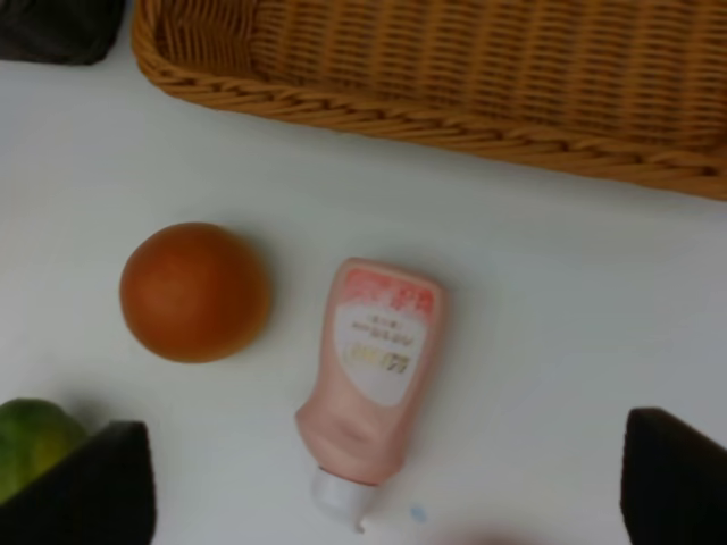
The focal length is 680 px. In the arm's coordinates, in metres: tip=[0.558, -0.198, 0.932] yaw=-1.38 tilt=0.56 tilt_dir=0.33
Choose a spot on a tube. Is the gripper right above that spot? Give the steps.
Tube: at (376, 362)
Going straight down, the gripper lands at: (408, 414)
Offset right in the image ≈ -0.014 m
Offset up in the image ≈ 0.023 m
Image right, in the arm's axes = (cos(yaw), sin(yaw)) = (cos(-1.38), sin(-1.38)) = (0.190, -0.982)
Image up, in the arm's axes = (-sin(yaw), cos(yaw)) = (0.982, 0.190)
Move = offset right · image right + offset up · image up = -0.014 · (0.190, -0.982) + 0.023 · (0.982, 0.190) = (0.020, 0.018) m
Goal = tip + move = (0.558, -0.198) + (0.020, 0.018) = (0.578, -0.180) m
Length of the move = √(0.020² + 0.018²) = 0.027 m
Lined up (within 0.02 m)? 0.027 ≥ 0.02, so no
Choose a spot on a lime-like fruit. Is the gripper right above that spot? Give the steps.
Lime-like fruit: at (28, 443)
Going straight down, the gripper lands at: (408, 414)
Offset right in the image ≈ -0.166 m
Offset up in the image ≈ -0.012 m
Image right, in the arm's axes = (cos(yaw), sin(yaw)) = (cos(-1.38), sin(-1.38)) = (0.190, -0.982)
Image up, in the arm's axes = (-sin(yaw), cos(yaw)) = (0.982, 0.190)
Move = offset right · image right + offset up · image up = -0.166 · (0.190, -0.982) + (-0.012) · (0.982, 0.190) = (-0.043, 0.161) m
Goal = tip + move = (0.558, -0.198) + (-0.043, 0.161) = (0.515, -0.037) m
Length of the move = √((-0.043)² + 0.161²) = 0.167 m
Lined up (within 0.02 m)? 0.167 ≥ 0.02, so no
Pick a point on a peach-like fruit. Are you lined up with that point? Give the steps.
Peach-like fruit: at (195, 291)
Going straight down, the gripper lands at: (408, 414)
Offset right in the image ≈ -0.094 m
Offset up in the image ≈ 0.055 m
Image right, in the arm's axes = (cos(yaw), sin(yaw)) = (cos(-1.38), sin(-1.38)) = (0.190, -0.982)
Image up, in the arm's axes = (-sin(yaw), cos(yaw)) = (0.982, 0.190)
Move = offset right · image right + offset up · image up = -0.094 · (0.190, -0.982) + 0.055 · (0.982, 0.190) = (0.036, 0.103) m
Goal = tip + move = (0.558, -0.198) + (0.036, 0.103) = (0.594, -0.095) m
Length of the move = √(0.036² + 0.103²) = 0.109 m
Lined up (within 0.02 m)? 0.109 ≥ 0.02, so no
